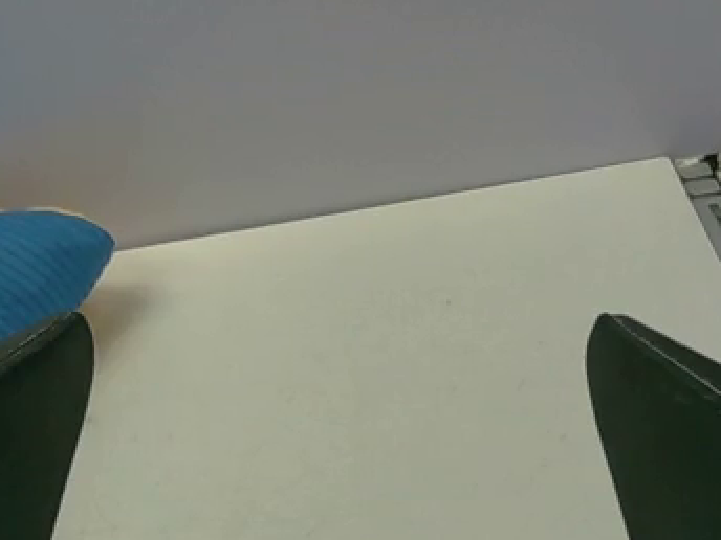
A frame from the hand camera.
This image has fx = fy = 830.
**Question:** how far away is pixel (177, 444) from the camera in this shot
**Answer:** 75.4 centimeters

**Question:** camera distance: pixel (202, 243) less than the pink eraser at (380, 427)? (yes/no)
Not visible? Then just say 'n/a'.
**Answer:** n/a

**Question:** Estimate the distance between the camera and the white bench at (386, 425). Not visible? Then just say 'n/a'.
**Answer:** 71.6 centimeters

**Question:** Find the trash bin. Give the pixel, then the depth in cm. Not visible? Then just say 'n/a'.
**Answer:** n/a

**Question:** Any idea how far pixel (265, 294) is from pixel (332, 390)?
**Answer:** 16.0 centimeters

